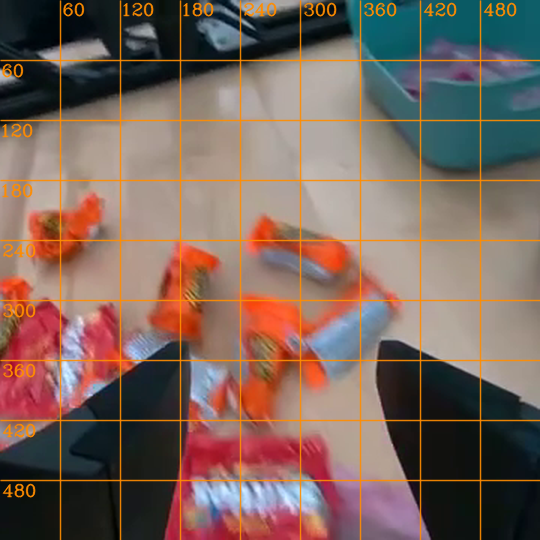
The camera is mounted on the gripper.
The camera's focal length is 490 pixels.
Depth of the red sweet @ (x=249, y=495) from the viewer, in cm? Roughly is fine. 22 centimetres.
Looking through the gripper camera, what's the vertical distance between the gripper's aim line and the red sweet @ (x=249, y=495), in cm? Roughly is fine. 12 centimetres down.
